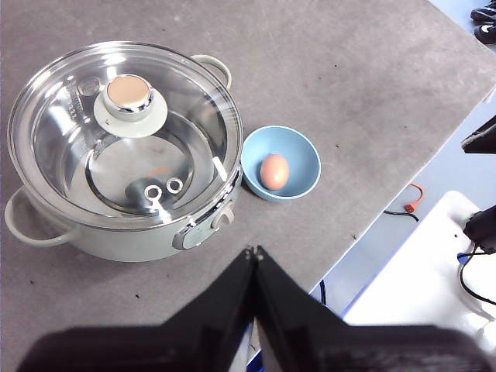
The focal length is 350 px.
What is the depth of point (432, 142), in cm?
64.7
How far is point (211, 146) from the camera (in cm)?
49.1
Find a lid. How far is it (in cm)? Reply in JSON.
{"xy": [125, 129], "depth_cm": 35.3}
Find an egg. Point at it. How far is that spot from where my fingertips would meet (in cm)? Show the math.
Where the fingertips would meet: at (253, 257), depth ≈ 13.3 cm
Egg: at (274, 170), depth ≈ 51.8 cm
Ahead = object depth - fingertip depth = 51.8 - 13.3 = 38.5 cm
Right of the fingertips ≈ 3.1 cm
Down from the fingertips ≈ -5.0 cm
Distance = sqrt(ahead^2 + right^2 + down^2) = sqrt(38.5^2 + 3.1^2 + (-5.0)^2) = 38.9 cm
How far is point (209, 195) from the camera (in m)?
0.38
